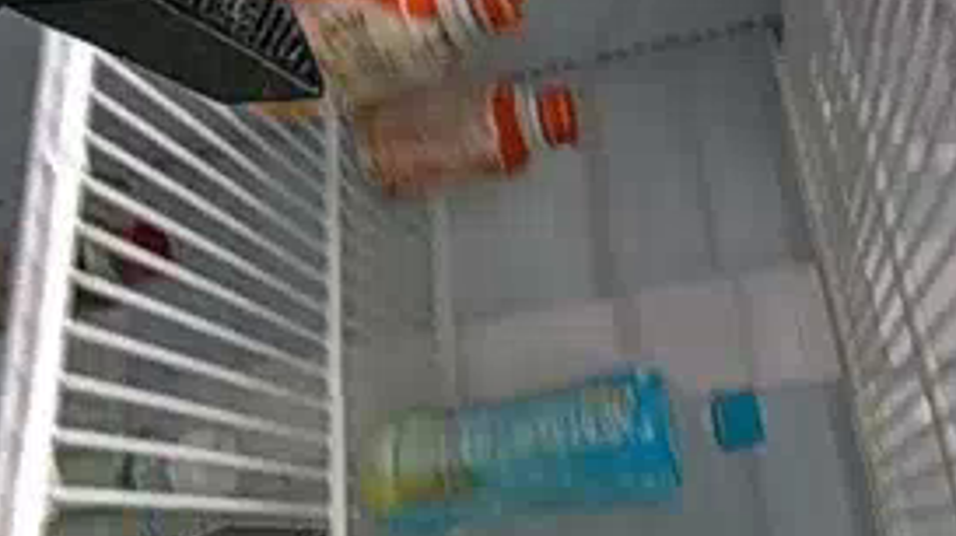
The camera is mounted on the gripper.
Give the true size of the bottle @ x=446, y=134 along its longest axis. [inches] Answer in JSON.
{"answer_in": 5.0}
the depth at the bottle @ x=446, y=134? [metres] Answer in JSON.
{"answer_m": 0.440}
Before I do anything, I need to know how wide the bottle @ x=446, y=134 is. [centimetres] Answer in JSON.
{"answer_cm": 5.0}
